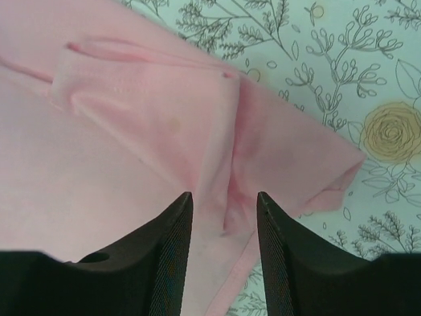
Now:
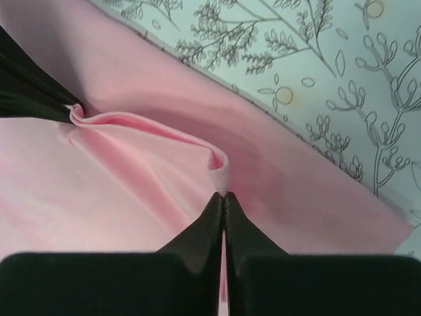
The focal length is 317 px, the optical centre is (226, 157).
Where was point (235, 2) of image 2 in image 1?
[214, 3]
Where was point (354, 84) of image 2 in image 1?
[306, 65]
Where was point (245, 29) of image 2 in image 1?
[222, 23]
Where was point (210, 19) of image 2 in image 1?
[193, 15]
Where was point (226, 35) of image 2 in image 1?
[206, 28]
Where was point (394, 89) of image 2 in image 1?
[333, 68]
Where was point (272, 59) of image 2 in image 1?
[244, 47]
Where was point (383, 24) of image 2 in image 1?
[324, 22]
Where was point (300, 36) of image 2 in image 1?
[265, 30]
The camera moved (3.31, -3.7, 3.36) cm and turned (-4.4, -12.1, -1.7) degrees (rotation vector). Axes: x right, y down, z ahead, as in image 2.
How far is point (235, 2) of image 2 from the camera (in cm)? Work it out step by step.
Match in image 1: (214, 3)
Lens distortion: small
With the camera's turn undone = (214, 3) rotated by (4.4, 12.1, 1.7) degrees = (288, -31)
Parallax in x = 288 - 235 = 53 px
Pixels from centre = 288 - 226 = 62 px
Depth = (focal length * move right - pixels from centre * move ahead) / parallax = (317 * 3.31 - 62 * 3.36) / 53 = (1049.27 - 208.32) / 53 = 840.95 / 53 = 15.9 cm
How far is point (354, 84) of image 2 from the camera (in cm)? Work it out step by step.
Match in image 1: (306, 65)
Lens distortion: small
With the camera's turn undone = (306, 65) rotated by (4.4, 12.1, 1.7) degrees = (389, 33)
Parallax in y = 33 - 84 = -51 px
Pixels from centre = 33 - 157 = -124 px
Depth = (focal length * move down - pixels from centre * move ahead) / parallax = (317 * (-3.7) - (-124) * 3.36) / (-51) = (-1172.9 - (-416.64)) / (-51) = -756.26 / (-51) = 14.8 cm
